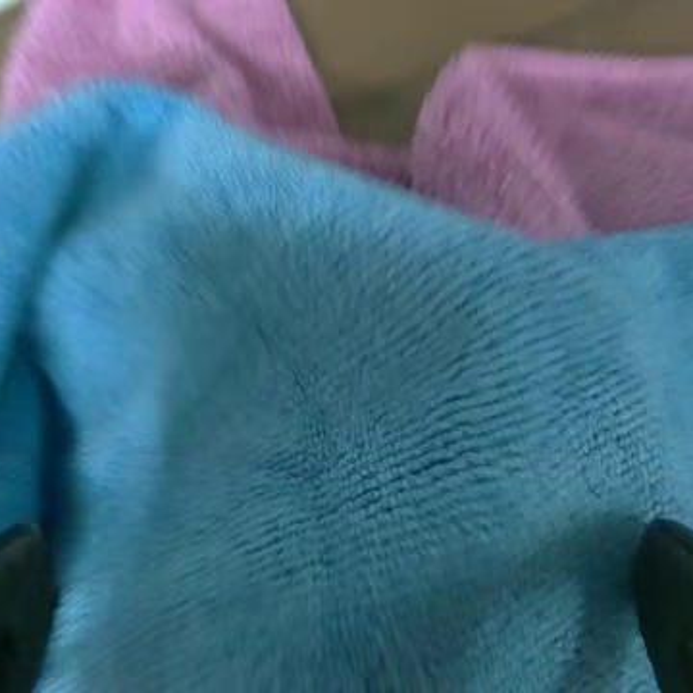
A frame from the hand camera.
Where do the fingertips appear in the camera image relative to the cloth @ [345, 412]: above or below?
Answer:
The fingertips appear below the cloth @ [345, 412] in the camera image.
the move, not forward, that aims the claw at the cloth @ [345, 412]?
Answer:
Shift 2 mm to the right and 17 mm up.
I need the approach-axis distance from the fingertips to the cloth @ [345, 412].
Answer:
That'd be 19 mm.
